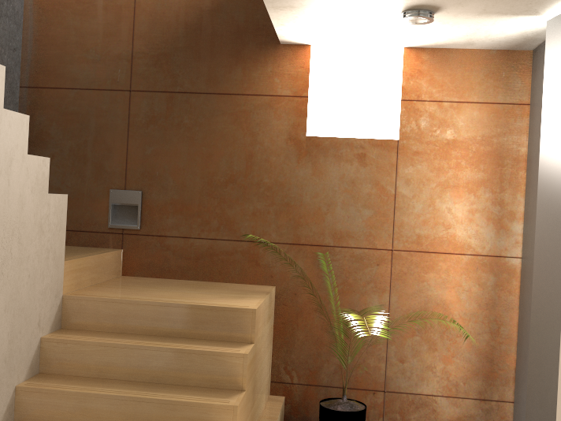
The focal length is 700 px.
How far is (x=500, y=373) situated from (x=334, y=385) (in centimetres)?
106

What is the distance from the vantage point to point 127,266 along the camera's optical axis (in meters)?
4.72

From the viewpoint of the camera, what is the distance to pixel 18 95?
4.77m

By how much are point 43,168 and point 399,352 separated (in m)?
2.52

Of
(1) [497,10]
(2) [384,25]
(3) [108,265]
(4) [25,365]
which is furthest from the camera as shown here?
(3) [108,265]

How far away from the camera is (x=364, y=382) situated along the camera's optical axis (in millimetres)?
4576

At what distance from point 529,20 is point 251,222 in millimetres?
2066

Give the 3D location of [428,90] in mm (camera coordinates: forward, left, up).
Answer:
(4521, -950, 774)

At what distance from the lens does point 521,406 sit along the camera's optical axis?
4.30 metres

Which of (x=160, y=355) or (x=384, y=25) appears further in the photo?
(x=384, y=25)

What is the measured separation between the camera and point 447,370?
4526 mm

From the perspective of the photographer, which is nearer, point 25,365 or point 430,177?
point 25,365

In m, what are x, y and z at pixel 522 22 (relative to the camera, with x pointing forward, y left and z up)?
(3.81, -1.31, 1.02)

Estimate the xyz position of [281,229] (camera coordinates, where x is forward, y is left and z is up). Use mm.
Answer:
(4615, -7, -127)

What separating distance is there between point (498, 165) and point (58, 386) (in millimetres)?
2937

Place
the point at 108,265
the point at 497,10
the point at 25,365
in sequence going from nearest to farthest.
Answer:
the point at 25,365 → the point at 497,10 → the point at 108,265

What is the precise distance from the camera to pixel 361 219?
4568 mm

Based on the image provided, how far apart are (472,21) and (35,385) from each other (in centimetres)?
294

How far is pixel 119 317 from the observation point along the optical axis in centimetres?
370

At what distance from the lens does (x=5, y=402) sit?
124 inches

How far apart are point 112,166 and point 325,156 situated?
1.45 m

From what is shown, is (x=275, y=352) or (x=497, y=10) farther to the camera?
(x=275, y=352)

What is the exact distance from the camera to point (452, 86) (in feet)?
14.8
